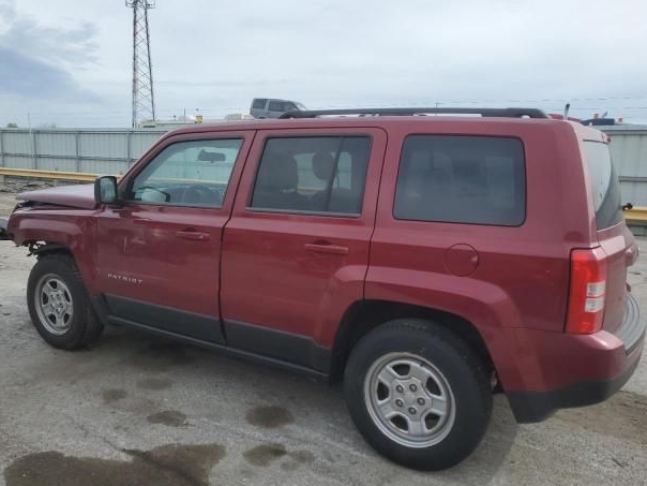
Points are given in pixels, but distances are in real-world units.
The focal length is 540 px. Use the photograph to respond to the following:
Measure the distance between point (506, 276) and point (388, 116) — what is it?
3.84 ft

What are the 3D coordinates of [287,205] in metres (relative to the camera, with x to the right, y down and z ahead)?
(-0.22, -0.23, 3.29)

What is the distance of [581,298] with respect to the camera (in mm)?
2449

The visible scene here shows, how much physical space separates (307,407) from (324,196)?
4.81 ft

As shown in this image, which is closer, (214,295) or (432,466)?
(432,466)

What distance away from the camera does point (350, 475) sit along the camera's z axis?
289cm

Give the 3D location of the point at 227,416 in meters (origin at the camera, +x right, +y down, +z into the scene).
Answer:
(-0.62, 1.12, 3.50)

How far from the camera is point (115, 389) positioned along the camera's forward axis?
384cm

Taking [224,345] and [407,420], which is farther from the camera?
[224,345]

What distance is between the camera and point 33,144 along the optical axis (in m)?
22.8

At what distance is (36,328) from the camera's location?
4716mm

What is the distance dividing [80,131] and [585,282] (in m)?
22.2

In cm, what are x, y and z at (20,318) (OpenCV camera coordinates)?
(-297, 74, 531)

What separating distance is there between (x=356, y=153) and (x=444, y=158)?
1.68 ft

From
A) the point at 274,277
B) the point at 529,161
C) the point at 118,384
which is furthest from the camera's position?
the point at 118,384

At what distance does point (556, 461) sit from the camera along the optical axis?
306 cm

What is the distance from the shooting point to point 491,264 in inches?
102

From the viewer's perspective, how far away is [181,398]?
374 centimetres

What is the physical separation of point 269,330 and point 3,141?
25.0 metres

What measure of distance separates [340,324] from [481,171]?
1.12 meters

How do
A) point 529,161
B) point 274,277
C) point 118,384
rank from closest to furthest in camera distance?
point 529,161, point 274,277, point 118,384

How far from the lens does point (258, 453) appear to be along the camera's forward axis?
3086 millimetres

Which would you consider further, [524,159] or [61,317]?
[61,317]
